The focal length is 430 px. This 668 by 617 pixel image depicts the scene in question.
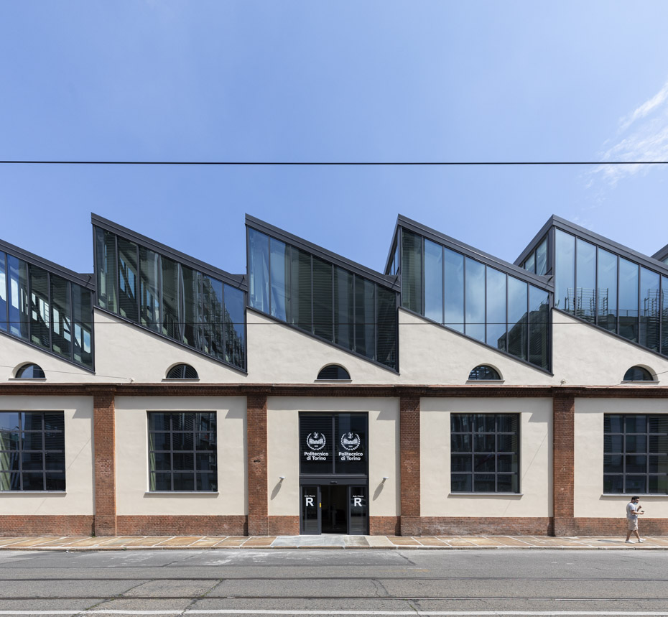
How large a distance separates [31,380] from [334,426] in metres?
12.9

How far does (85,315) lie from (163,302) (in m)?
3.42

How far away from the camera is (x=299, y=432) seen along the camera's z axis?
59.0ft

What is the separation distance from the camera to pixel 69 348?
60.3ft

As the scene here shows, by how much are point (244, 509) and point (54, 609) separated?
31.3 ft

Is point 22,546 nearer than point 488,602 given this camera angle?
No

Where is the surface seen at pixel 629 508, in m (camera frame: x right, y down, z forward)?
(11.42, 7.74, 16.66)

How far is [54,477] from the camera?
17.8m

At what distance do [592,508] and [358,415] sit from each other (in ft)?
33.4

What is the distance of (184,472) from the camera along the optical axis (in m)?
17.9

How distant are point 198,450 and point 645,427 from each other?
738 inches

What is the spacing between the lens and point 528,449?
17891 mm

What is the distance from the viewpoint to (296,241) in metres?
18.8

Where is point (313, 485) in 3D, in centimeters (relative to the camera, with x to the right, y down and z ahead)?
(-85, 733, 1789)

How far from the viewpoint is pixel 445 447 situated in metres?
17.9

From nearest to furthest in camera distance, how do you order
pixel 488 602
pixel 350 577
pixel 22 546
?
pixel 488 602 → pixel 350 577 → pixel 22 546

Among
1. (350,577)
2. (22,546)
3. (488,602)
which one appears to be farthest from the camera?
(22,546)

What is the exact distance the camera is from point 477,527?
17562 millimetres

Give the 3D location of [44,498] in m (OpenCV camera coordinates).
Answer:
(-11.86, 7.76, 17.64)

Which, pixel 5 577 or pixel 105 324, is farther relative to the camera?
pixel 105 324

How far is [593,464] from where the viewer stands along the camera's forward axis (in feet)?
58.3

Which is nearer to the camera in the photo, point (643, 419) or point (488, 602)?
point (488, 602)

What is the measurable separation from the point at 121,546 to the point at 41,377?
26.0 ft
